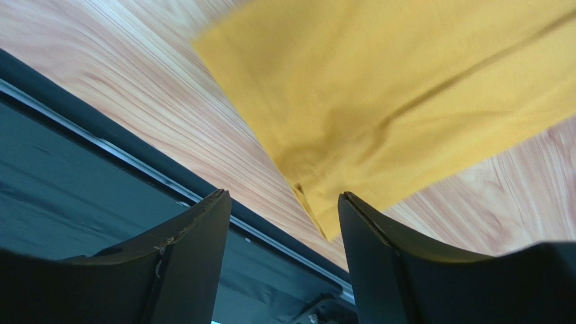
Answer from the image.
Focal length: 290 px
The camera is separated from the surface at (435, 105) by 231mm.
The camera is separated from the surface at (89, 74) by 173mm.
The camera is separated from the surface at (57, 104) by 180mm.
